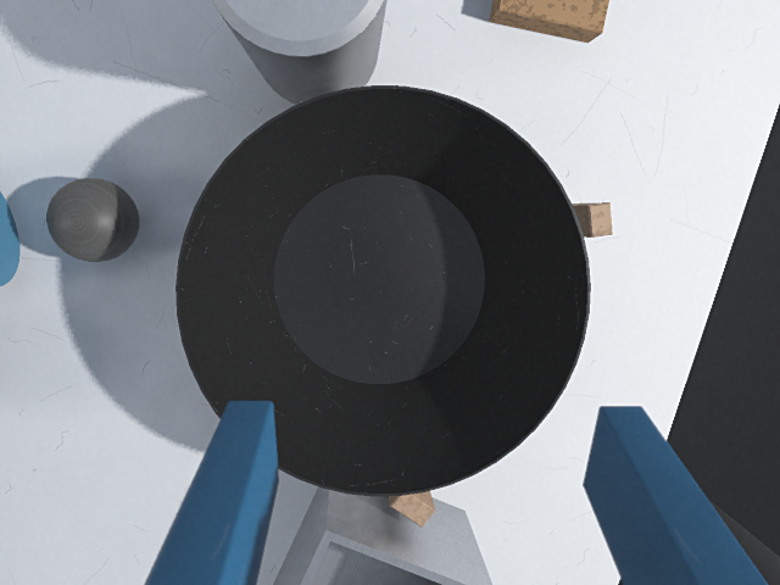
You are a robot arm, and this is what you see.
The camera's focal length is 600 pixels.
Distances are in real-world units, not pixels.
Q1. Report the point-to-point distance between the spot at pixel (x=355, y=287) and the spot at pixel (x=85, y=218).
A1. 0.14 metres

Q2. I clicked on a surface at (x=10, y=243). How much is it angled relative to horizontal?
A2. 90 degrees

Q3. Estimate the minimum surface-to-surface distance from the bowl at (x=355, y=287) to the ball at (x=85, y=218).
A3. 0.05 metres

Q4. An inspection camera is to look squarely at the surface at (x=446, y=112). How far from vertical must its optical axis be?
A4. 71 degrees

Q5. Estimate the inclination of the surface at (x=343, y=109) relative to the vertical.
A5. 20 degrees

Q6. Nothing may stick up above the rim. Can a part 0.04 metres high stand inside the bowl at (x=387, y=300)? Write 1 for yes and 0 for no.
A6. 1

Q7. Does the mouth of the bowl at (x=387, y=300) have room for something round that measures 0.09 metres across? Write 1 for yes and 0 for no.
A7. 1

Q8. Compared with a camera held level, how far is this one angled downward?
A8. 81 degrees

